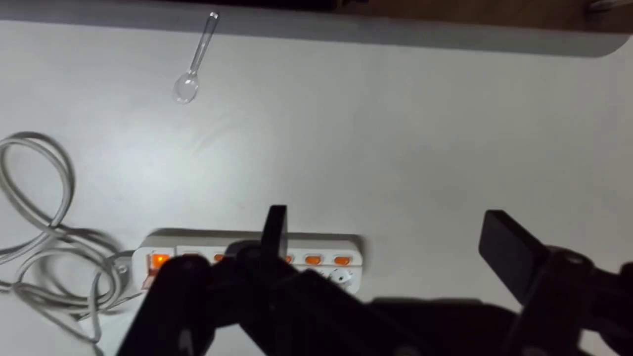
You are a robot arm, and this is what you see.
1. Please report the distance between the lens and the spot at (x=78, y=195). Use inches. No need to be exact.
19 inches
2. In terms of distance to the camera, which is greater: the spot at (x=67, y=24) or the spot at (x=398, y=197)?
the spot at (x=398, y=197)
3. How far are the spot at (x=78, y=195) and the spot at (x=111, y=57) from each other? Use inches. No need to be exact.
7 inches
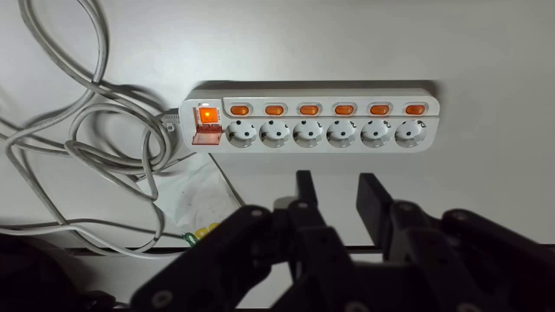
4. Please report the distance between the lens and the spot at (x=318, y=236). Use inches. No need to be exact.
4 inches
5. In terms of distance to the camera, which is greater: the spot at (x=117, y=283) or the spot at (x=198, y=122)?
the spot at (x=117, y=283)
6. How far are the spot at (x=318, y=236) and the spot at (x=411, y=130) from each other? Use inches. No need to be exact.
14 inches
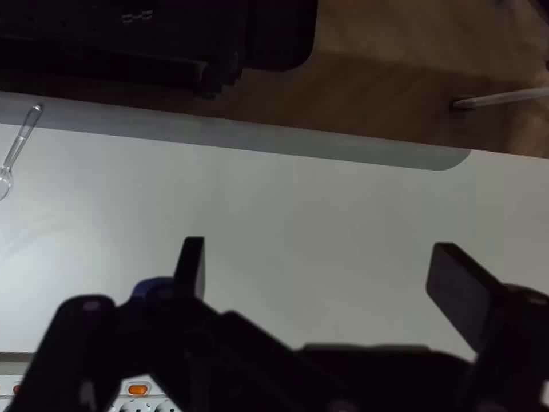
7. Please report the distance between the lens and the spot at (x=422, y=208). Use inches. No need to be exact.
24 inches
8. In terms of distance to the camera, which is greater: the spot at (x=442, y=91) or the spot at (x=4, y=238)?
the spot at (x=442, y=91)
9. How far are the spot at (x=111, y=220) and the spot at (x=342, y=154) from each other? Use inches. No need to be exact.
12 inches
